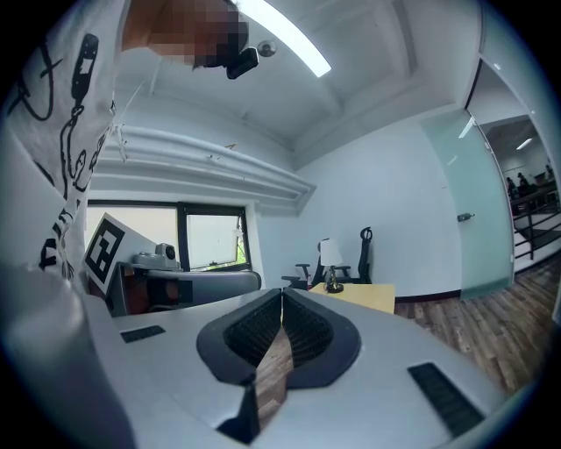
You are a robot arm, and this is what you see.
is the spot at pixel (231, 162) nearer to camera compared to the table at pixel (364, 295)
no
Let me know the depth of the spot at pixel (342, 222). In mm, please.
approximately 1934 mm
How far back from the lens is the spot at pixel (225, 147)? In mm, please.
approximately 1106 mm
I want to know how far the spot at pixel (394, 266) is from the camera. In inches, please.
approximately 55.0 in
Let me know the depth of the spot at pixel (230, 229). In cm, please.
approximately 198.8 cm
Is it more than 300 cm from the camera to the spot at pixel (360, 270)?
no
